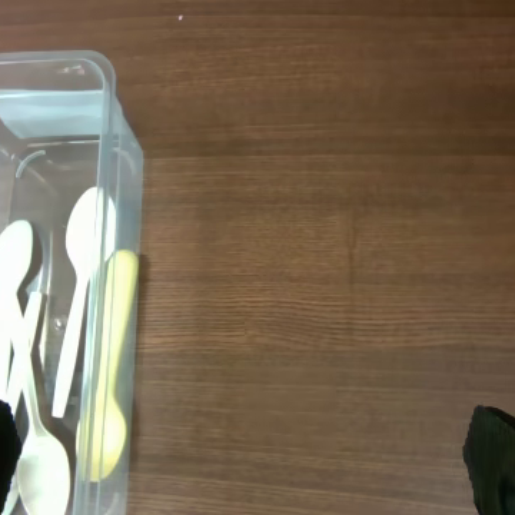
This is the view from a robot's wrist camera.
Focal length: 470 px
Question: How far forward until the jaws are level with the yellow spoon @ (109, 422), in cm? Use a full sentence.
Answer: The gripper's remaining advance to be level with the yellow spoon @ (109, 422) is 16.8 centimetres.

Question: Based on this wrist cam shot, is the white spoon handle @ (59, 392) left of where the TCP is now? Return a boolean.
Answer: true

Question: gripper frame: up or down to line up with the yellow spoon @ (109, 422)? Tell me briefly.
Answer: It's down in the gripper's frame.

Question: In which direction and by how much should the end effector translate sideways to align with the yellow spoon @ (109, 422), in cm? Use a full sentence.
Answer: In the left-right direction, the yellow spoon @ (109, 422) is displaced from the claw by 9.1 centimetres to the left.

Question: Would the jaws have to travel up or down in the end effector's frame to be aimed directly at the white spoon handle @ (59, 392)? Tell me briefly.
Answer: Go down.

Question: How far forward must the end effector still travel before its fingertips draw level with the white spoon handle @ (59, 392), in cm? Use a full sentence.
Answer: Counting only the direction the gripper points, the white spoon handle @ (59, 392) is ahead of the jaw tips by 19.1 centimetres.

